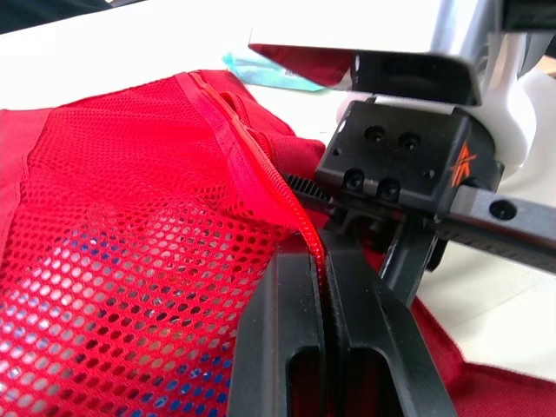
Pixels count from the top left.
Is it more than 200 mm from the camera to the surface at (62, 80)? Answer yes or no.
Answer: yes
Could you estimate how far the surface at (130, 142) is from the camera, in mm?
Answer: approximately 200 mm
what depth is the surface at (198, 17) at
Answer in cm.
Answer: approximately 39.8 cm
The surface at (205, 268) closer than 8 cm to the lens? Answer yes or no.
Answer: no
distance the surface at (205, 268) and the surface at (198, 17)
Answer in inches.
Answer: approximately 15.2 in
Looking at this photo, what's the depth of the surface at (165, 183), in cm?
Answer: approximately 15.7 cm
